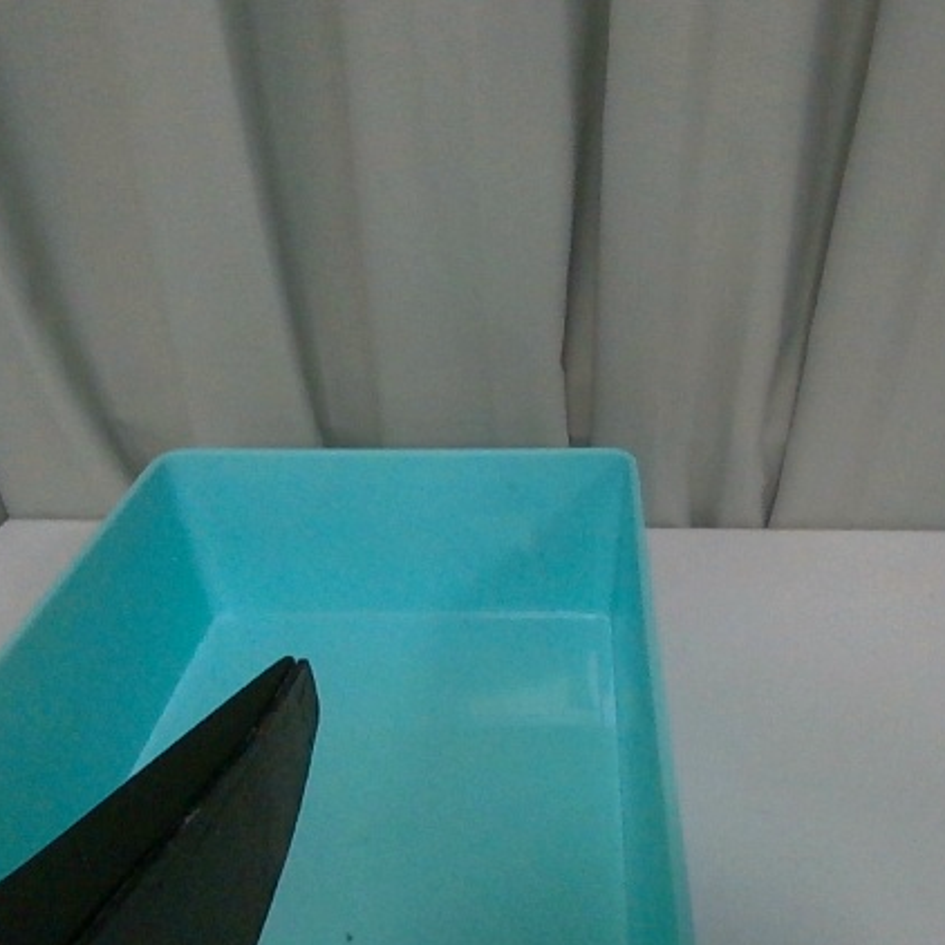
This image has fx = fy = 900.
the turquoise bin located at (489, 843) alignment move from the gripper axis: 0.047 meters left, 0.248 meters down
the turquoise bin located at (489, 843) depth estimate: 0.371 meters
